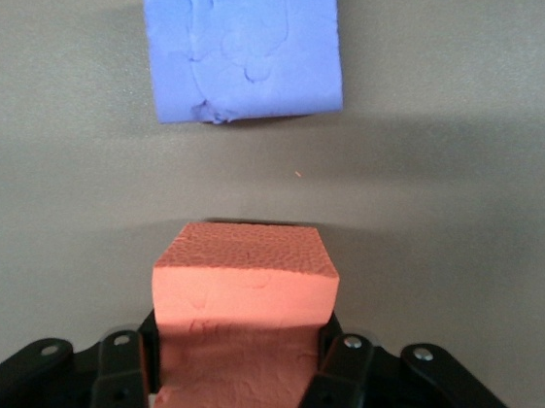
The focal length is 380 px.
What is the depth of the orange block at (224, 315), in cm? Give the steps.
True span ≈ 5.9 cm
Opposite edges: (155, 315), (329, 315)
Span in pixels = 329 - 155 = 174 px
Depth = focal length * true span / span in pixels = 380 * 5.9 / 174 = 12.9 cm
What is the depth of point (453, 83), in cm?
17.6
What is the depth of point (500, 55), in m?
0.173
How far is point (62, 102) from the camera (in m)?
0.185
